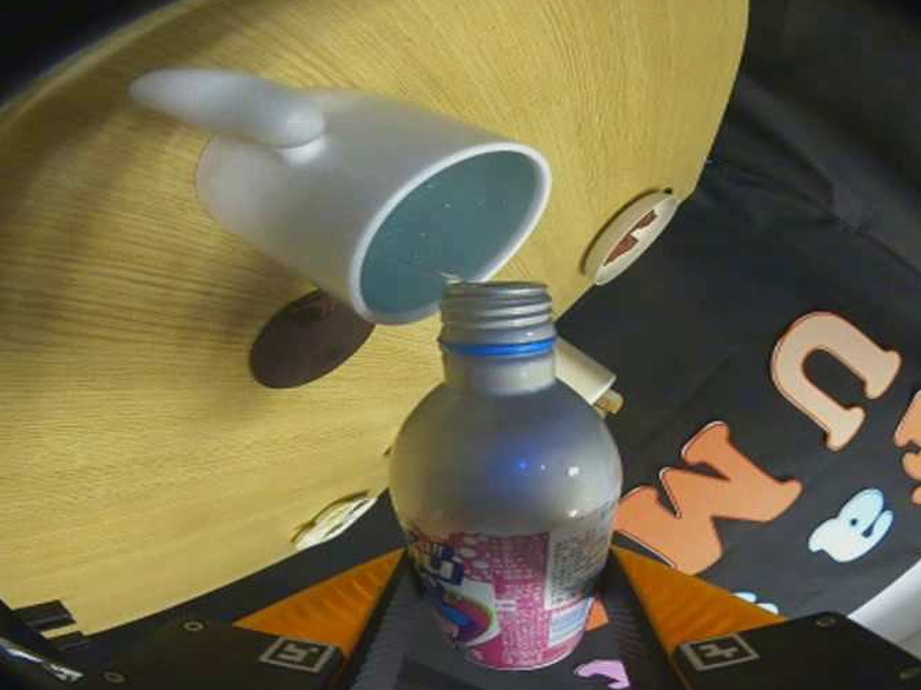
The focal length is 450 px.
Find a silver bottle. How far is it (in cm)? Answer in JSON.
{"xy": [507, 457], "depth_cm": 10.3}
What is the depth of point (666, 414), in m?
0.78
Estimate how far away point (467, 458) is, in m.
0.10
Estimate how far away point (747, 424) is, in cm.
74.8
